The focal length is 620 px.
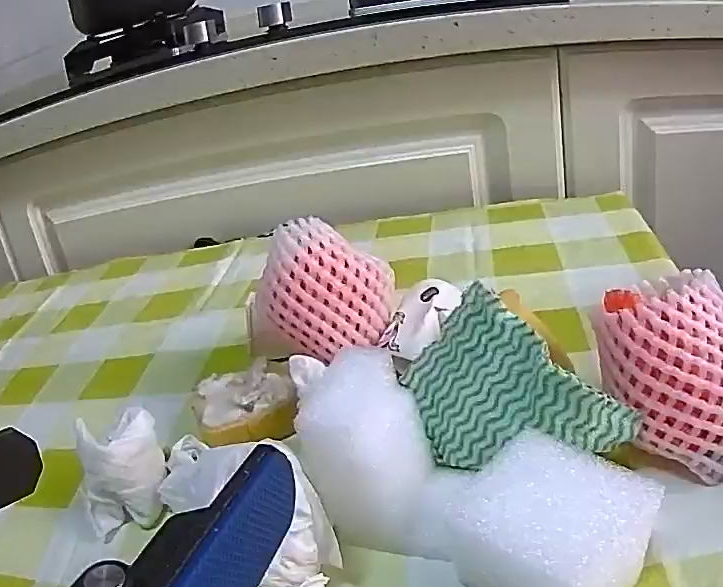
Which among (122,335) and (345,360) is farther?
(122,335)

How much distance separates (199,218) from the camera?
713 millimetres

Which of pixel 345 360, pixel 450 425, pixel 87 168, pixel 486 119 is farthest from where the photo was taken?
pixel 87 168

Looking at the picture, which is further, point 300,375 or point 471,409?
point 300,375

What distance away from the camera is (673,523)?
0.245m

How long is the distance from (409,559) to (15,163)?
2.320ft

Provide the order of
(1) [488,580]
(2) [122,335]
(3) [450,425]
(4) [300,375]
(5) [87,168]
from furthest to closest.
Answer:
(5) [87,168], (2) [122,335], (4) [300,375], (3) [450,425], (1) [488,580]

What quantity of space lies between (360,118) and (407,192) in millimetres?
96

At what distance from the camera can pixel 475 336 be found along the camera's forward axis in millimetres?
310

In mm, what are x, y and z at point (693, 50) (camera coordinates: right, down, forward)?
(332, -259, 538)

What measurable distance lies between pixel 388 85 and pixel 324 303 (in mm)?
329

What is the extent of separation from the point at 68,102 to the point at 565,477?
0.657 metres

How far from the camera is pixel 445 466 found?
0.311m

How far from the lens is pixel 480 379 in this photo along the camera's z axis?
30.1 centimetres

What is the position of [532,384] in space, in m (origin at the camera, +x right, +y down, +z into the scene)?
(0.080, 0.043, 0.281)

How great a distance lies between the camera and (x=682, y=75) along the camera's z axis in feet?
1.819

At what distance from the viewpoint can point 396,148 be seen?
64.7 centimetres

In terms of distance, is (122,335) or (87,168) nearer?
(122,335)

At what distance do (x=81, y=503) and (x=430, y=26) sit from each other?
1.625 feet

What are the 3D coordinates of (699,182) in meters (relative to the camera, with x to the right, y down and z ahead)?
(0.373, -0.127, 0.608)

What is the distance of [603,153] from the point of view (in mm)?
611

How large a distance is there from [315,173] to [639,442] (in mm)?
480

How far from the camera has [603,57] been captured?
1.838 ft
